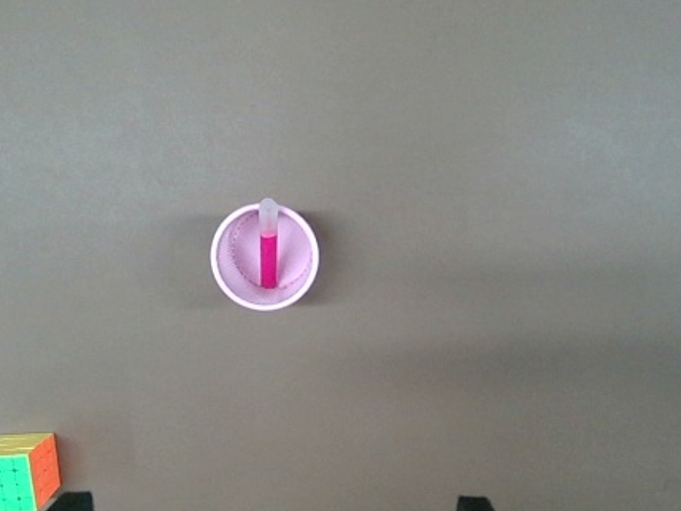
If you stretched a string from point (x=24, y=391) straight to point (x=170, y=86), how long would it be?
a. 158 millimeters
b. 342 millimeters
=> b. 342 millimeters
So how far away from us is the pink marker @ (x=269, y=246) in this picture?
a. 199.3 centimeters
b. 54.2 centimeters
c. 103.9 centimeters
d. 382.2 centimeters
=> b. 54.2 centimeters
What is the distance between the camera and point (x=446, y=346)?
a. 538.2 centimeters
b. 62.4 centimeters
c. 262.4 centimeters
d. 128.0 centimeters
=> b. 62.4 centimeters
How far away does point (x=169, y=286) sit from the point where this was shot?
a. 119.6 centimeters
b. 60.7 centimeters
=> b. 60.7 centimeters
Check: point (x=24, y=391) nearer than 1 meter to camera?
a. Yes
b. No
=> a. Yes
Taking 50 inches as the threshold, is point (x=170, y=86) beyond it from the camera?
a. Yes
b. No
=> b. No
